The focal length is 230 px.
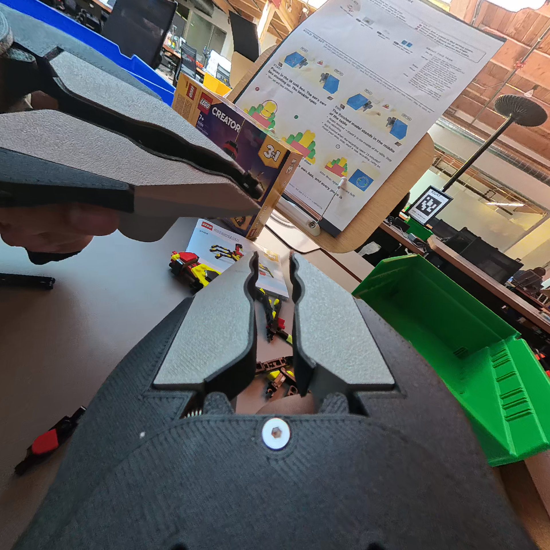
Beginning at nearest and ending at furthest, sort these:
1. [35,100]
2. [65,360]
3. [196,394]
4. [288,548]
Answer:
[288,548] → [196,394] → [35,100] → [65,360]

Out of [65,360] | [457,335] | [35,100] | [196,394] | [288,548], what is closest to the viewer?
[288,548]

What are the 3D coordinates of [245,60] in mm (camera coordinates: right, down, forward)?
(-227, -1672, 1800)

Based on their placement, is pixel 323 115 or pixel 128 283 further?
pixel 323 115

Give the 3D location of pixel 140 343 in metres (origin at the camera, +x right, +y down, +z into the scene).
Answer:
(-0.044, 0.022, 0.075)

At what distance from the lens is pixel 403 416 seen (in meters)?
0.057

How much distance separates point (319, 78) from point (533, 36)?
5.454 metres

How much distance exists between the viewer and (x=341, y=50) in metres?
0.385

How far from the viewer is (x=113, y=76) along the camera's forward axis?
0.106 m

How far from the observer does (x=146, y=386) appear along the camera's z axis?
6.3 cm

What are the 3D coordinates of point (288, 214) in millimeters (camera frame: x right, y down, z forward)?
(21, -95, 367)

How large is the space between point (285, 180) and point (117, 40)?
5.325 ft

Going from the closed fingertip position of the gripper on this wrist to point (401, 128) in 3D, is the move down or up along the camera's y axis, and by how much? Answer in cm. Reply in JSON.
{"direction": "up", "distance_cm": 21.2}

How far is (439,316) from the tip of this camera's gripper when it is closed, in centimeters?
46.6

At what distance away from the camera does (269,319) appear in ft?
0.780

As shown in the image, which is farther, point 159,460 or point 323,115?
point 323,115

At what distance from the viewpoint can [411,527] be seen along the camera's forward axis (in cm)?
3.8

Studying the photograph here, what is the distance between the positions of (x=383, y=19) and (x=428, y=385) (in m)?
0.601

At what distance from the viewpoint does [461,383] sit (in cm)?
36.9

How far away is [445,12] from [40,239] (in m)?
0.682

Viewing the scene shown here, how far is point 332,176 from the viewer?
36.8 centimetres

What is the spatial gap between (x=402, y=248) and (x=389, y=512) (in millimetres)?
1952

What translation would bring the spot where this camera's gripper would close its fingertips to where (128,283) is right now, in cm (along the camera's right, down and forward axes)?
(-12.3, 2.1, 4.3)

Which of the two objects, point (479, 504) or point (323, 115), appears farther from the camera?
point (323, 115)

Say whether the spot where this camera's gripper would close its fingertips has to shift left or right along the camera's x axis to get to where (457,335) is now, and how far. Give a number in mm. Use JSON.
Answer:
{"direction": "right", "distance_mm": 357}

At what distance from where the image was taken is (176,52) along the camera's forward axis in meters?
4.098

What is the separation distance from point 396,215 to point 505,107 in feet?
4.074
